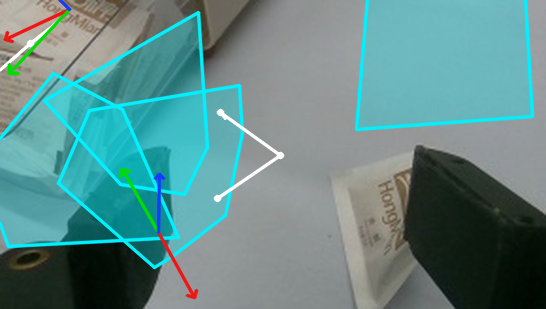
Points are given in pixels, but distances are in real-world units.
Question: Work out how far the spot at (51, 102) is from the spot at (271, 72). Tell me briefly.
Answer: About 127 millimeters, straight-line.

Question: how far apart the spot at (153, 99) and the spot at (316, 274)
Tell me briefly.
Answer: 121 millimeters or so.

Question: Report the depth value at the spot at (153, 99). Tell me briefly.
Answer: Looks like 213 millimeters.

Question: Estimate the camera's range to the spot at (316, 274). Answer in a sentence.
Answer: The camera is 169 millimeters from the spot at (316, 274).

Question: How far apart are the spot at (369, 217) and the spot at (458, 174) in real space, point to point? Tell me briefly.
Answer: 97 millimeters

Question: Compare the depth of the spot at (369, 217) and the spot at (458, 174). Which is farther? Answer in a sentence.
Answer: The spot at (369, 217) is further.

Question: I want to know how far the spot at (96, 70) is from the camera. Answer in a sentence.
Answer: The camera is 180 millimeters from the spot at (96, 70).

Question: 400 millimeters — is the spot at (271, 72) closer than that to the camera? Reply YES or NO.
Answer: YES.

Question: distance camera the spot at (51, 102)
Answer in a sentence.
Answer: The camera is 168 millimeters from the spot at (51, 102).

